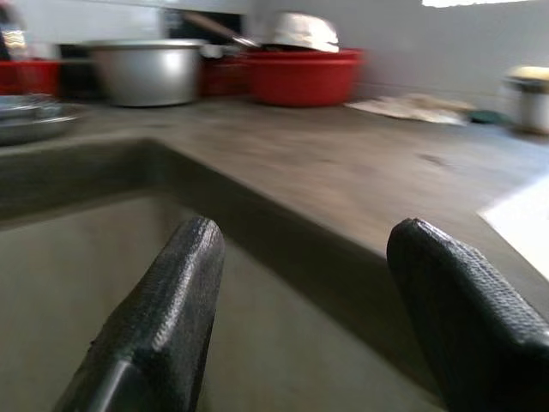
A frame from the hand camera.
- Need the camera-distance difference: pixel <325, 26> minus pixel <413, 277>. Report lengths in centimeters.
- about 62.2 centimetres
- Distance of pixel <371, 103> from the lens? Report lengths in centimeters.
- about 72.9 centimetres
- Along the camera's optical axis, how much farther is pixel <18, 253> than pixel <167, 263>? Report lengths in centimeters.
- about 35.9 centimetres
- Find the real distance, not the image one, between pixel <167, 263> and pixel <196, 330>. Report lengths in centimeters.
- about 1.5 centimetres
